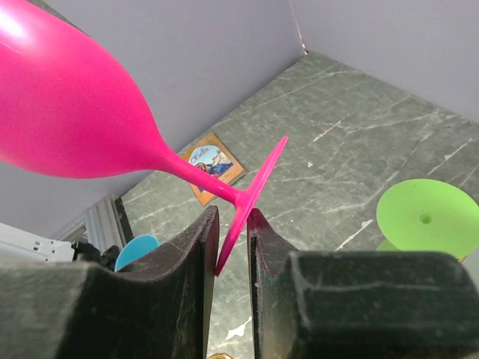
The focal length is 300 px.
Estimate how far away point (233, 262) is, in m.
0.578
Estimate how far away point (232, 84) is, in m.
0.851
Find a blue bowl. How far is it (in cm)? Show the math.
Position in the image: (140, 246)
Edge pixels: (117, 260), (155, 237)
Size in pixels = √((155 − 117)² + (260 − 237)²) = 44 px
Real size ≈ 7.5 cm
Distance = focal length × real size / size in pixels = 300 × 7.5 / 44 = 51.1 cm
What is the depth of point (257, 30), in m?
0.793
